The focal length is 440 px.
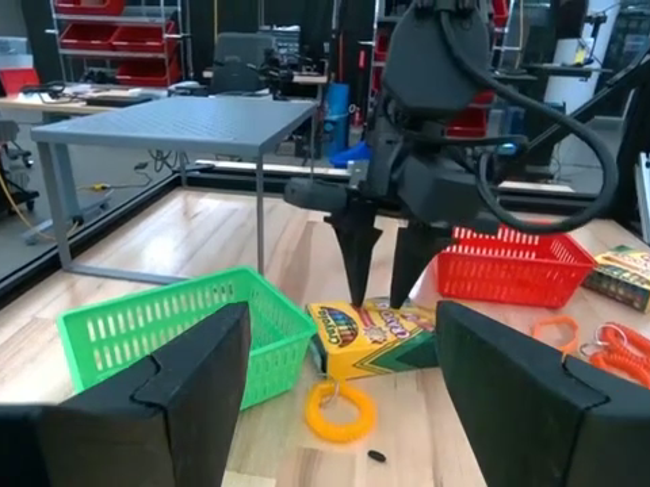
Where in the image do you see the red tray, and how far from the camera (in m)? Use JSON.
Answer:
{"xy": [505, 264], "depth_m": 0.418}

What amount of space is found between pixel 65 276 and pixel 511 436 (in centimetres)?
49.7

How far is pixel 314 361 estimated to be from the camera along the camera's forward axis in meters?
0.353

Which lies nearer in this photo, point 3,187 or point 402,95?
point 402,95

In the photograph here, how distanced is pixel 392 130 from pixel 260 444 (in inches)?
9.40

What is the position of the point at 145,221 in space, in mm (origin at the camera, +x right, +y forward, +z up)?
(-256, 615, 32)

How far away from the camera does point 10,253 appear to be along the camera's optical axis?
2.239 metres

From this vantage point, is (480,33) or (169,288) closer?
(480,33)

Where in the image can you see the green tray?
(174, 332)

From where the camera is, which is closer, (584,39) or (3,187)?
(3,187)

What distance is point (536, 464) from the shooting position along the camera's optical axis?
0.069 meters

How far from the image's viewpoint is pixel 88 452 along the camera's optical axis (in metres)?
0.040

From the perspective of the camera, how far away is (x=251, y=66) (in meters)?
2.625

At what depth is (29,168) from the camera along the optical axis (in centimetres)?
309.4

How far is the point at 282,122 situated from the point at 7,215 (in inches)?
113.95

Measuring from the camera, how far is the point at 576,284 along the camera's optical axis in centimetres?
43.0

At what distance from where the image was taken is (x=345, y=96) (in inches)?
156.70

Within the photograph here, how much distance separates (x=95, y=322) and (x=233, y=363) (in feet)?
0.881

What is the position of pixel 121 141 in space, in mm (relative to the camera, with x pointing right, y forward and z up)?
(-191, 402, 96)
